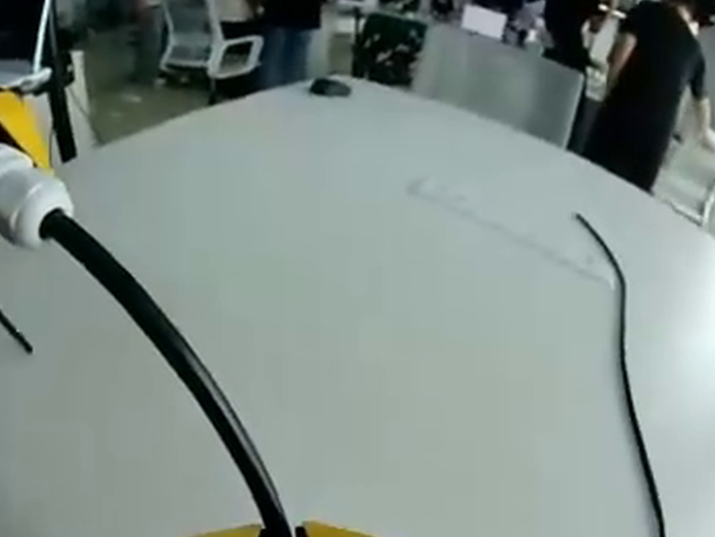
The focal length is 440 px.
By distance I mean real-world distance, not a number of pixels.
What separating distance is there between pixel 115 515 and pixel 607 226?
0.763 m

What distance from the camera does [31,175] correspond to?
0.083m

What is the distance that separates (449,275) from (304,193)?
206mm

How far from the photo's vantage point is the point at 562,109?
1.016m

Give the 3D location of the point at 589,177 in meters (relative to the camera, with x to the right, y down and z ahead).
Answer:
(0.525, -0.211, 0.860)

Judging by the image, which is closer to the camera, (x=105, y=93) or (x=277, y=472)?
(x=277, y=472)

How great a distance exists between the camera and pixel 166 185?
1.635 feet

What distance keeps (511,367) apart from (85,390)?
33.3 centimetres

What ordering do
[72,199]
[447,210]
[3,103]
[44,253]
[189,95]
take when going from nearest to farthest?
[3,103]
[44,253]
[72,199]
[447,210]
[189,95]

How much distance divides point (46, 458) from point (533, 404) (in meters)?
0.356

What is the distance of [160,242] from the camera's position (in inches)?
15.77

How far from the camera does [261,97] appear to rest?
0.886 metres

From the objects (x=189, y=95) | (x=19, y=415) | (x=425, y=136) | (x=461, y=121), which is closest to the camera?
(x=19, y=415)

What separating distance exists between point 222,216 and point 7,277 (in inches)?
9.44

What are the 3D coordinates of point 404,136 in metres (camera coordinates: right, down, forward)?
(0.095, -0.246, 0.786)

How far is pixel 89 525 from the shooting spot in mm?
176

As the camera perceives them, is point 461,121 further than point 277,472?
Yes

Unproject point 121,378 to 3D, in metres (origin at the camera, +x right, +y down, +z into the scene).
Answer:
(-0.163, 0.076, 0.264)

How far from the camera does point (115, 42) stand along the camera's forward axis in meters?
3.773

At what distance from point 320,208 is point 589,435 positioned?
1.209ft

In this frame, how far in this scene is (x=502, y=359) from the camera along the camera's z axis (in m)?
0.352

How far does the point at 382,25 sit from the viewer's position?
99.66 inches
